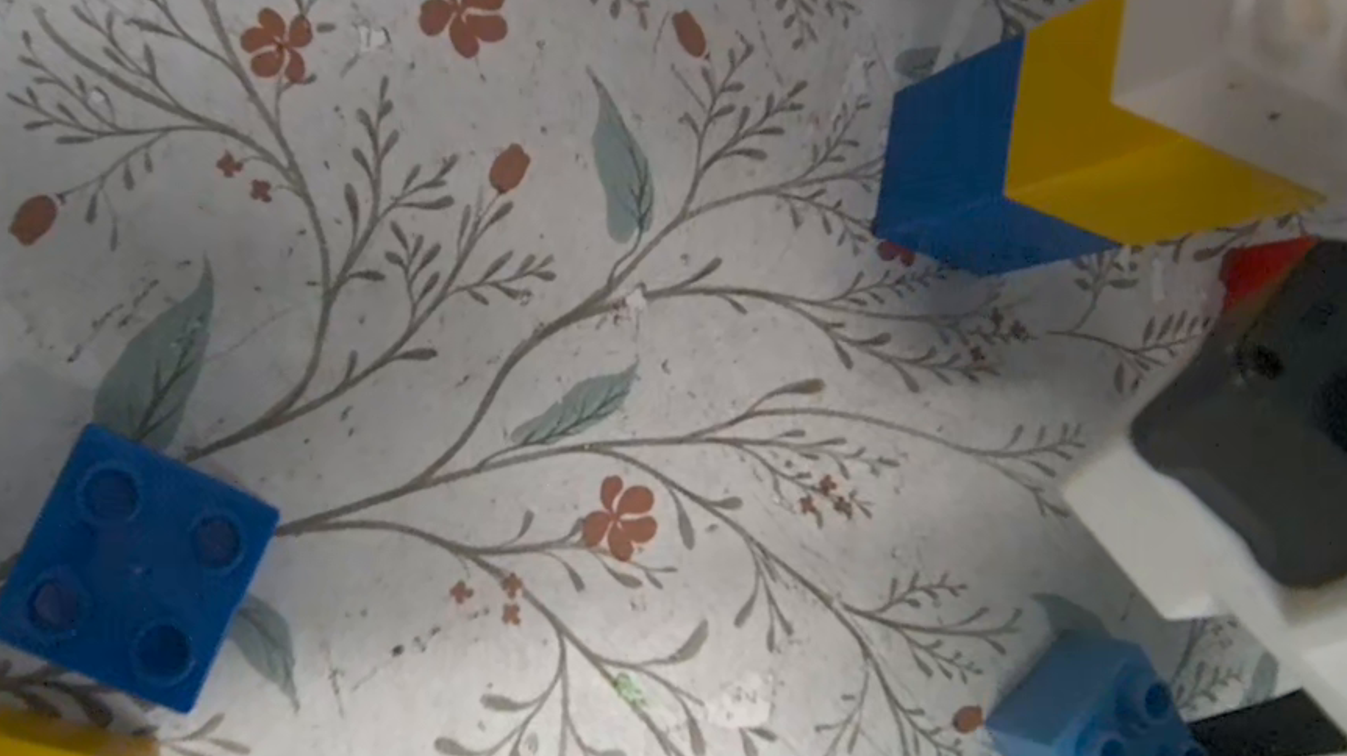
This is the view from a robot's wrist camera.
Input: Is the small blue square brick at 139,559 small enough across to fit a 4.2 cm opening?
a: No b: Yes
Output: b
